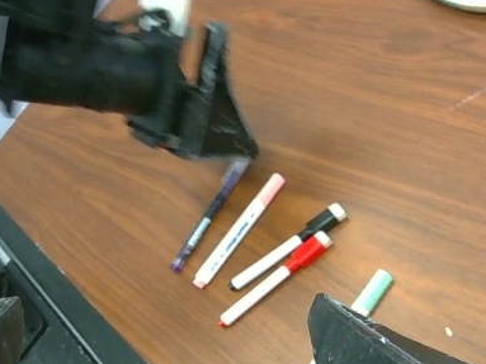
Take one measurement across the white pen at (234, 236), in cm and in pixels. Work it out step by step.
Actual size ≈ 12.4 cm
Opposite edges: (196, 286), (281, 175)
Apparent size = √((281 − 196)² + (286 − 175)²) = 140 px
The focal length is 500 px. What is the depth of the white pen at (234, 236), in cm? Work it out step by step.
Distance = focal length × actual size ÷ apparent size = 500 × 12.4 ÷ 140 = 44.3 cm
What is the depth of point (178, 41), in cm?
35.7
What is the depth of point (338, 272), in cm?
38.5
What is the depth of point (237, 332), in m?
0.410
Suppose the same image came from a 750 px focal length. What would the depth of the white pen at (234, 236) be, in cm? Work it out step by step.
Distance = focal length × actual size ÷ apparent size = 750 × 12.4 ÷ 140 = 66.4 cm
